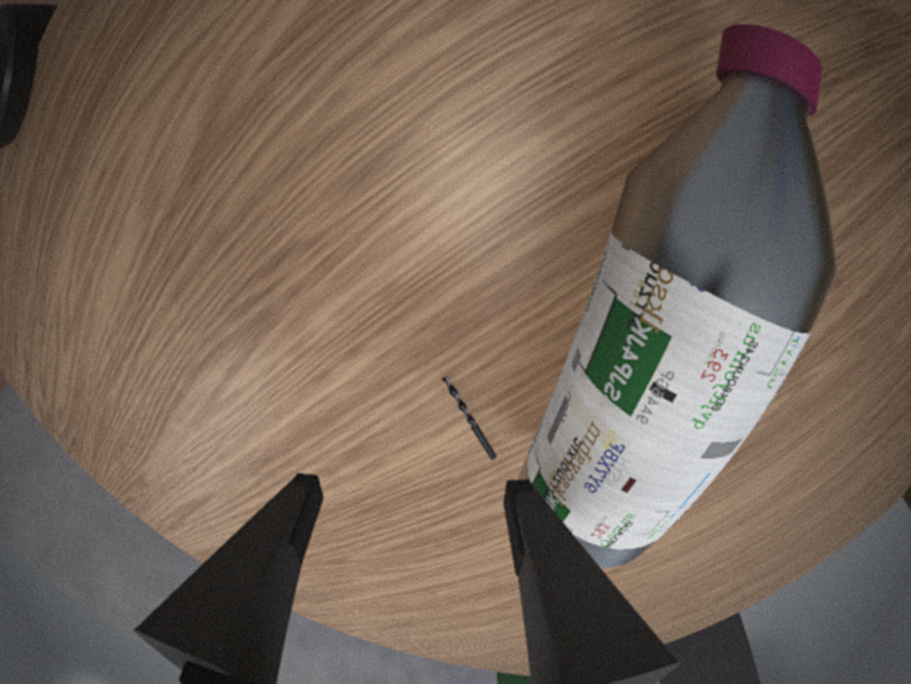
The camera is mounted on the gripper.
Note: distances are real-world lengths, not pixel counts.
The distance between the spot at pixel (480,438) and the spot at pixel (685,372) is 103 mm.
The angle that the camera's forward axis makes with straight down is 31 deg.
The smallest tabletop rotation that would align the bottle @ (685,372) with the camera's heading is 7 deg.
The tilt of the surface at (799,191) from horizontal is 33 deg.
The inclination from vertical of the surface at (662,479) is 75 deg.
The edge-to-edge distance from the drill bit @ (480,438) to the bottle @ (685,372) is 19 mm.
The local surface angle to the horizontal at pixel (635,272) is 72 deg.
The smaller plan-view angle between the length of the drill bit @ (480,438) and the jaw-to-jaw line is 63 deg.
